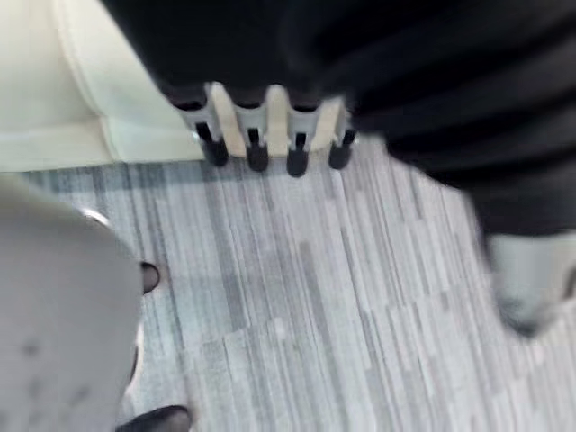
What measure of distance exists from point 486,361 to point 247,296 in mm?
831

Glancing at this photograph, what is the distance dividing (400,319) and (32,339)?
83.1 centimetres

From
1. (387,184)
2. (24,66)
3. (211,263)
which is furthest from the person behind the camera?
(387,184)

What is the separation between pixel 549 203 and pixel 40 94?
542 millimetres

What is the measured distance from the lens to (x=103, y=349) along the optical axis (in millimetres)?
123

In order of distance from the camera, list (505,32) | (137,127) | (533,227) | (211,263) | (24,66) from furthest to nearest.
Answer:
(211,263)
(137,127)
(24,66)
(533,227)
(505,32)

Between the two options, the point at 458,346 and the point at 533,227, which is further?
the point at 458,346

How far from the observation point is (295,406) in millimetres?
645

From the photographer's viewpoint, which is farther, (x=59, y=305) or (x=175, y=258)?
(x=175, y=258)

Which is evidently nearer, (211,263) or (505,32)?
(505,32)

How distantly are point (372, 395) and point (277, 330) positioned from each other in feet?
1.062

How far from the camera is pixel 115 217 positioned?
1.870ft

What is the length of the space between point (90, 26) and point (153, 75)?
0.265 metres

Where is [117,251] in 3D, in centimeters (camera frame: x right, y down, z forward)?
(-9.0, 1.3, 13.8)

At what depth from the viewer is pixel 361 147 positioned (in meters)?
0.825

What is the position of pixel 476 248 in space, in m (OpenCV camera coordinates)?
(0.633, 0.081, 0.943)

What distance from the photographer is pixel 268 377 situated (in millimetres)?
632

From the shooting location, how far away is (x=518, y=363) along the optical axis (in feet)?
3.100

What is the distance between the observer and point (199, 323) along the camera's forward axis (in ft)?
1.962

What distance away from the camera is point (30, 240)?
102 mm

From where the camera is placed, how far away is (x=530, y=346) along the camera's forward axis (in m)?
0.978

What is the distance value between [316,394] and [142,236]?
21.71 inches

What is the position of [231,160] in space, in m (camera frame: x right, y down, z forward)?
(-0.156, -0.161, 0.674)
